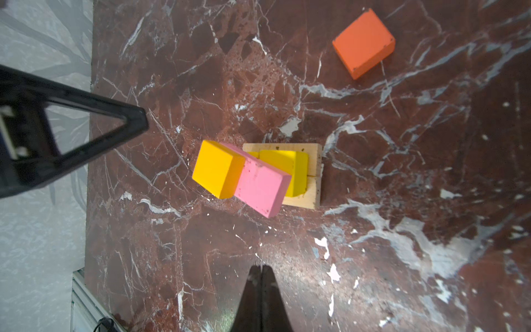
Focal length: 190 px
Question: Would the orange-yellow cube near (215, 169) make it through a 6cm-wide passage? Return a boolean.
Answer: True

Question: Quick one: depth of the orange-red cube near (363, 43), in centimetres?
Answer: The orange-red cube near (363, 43) sits about 13cm away.

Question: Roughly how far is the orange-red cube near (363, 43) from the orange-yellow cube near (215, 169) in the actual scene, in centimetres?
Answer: Around 13cm.

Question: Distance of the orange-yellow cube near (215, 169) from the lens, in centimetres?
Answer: The camera is 13cm from the orange-yellow cube near (215, 169).

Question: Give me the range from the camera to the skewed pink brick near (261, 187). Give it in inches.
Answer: Maybe 5in.

